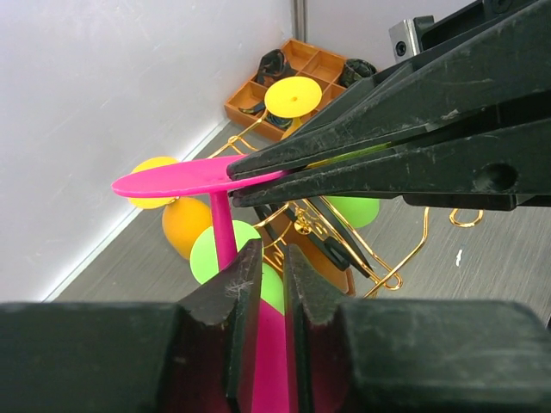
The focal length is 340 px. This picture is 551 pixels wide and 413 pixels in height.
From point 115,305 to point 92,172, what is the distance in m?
0.629

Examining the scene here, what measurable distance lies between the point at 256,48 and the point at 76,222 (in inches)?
20.91

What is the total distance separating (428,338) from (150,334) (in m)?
0.027

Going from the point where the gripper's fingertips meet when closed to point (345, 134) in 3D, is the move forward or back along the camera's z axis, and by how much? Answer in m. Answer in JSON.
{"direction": "back", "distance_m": 0.050}

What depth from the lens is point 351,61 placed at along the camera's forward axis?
0.735m

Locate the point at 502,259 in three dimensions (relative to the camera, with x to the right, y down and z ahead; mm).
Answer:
(387, 88, 570)

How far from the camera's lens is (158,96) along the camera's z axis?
0.618 meters

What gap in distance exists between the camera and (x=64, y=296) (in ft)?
2.026

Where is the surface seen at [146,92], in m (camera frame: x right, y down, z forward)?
(-0.227, -0.204, 0.591)

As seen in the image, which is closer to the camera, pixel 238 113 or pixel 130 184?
pixel 130 184

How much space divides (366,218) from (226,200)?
1.313 feet

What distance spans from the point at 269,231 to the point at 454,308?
55.9 cm

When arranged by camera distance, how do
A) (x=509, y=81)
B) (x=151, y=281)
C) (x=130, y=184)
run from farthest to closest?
(x=151, y=281) > (x=130, y=184) > (x=509, y=81)

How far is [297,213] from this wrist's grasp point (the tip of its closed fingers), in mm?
242

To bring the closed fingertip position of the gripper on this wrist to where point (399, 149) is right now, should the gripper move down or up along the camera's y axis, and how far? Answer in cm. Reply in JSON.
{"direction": "up", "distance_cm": 3.4}

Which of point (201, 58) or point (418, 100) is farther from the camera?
point (201, 58)

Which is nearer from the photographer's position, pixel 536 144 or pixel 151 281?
pixel 536 144

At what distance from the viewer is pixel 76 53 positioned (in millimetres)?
465

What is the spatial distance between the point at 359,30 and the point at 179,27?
41.2 centimetres

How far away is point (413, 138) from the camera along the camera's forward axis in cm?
9.7

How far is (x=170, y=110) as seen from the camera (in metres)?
0.655

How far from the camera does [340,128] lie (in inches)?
3.92

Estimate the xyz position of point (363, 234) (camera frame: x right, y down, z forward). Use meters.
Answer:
(0.161, 0.048, 0.618)

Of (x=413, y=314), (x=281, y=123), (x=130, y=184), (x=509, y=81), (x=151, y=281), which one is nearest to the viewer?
(x=413, y=314)

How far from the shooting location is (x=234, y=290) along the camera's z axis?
3.49 inches

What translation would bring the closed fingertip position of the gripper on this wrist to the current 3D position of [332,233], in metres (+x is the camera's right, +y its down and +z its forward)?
(0.059, 0.008, 0.187)

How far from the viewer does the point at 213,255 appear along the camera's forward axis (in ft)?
1.098
